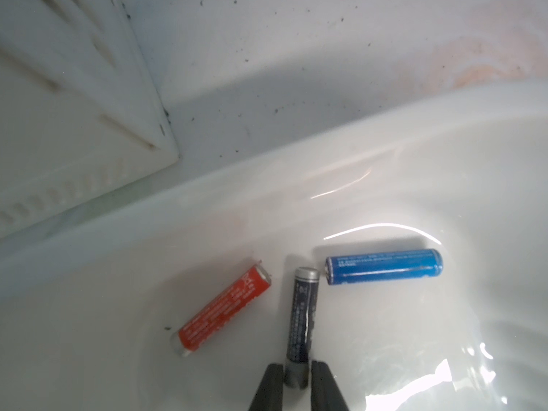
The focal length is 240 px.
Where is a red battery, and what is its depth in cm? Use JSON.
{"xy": [252, 284], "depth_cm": 9.0}
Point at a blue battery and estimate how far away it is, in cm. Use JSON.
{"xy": [385, 266], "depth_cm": 8.9}
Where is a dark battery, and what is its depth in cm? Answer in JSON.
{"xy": [307, 275], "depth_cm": 9.1}
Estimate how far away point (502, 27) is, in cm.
9.8
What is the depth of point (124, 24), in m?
0.09
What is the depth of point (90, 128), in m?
0.06
